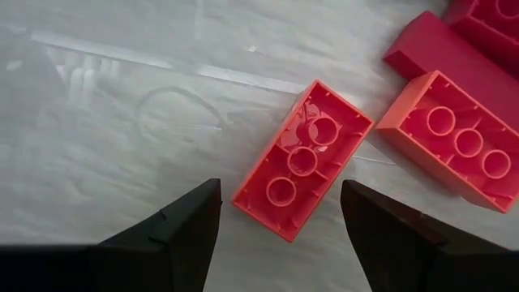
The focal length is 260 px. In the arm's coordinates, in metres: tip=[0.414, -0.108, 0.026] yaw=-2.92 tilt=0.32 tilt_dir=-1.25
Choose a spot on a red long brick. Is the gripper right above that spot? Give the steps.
Red long brick: at (302, 159)
Spot straight below the gripper: (283, 188)
Gap right in the image ≈ 0.009 m
Gap up in the image ≈ 0.013 m
Image right, in the arm's axes = (cos(yaw), sin(yaw)) = (cos(-2.92), sin(-2.92)) = (-0.976, -0.220)
Image up, in the arm's axes = (-sin(yaw), cos(yaw)) = (0.220, -0.976)
Move = gap right · image right + gap up · image up = 0.009 · (-0.976, -0.220) + 0.013 · (0.220, -0.976) = (-0.006, -0.015) m
Goal = tip + move = (0.414, -0.108) + (-0.006, -0.015) = (0.408, -0.123) m
Length of the move = √((-0.006)² + (-0.015)²) = 0.016 m
Lined up (within 0.02 m)? 0.016 < 0.02, so yes
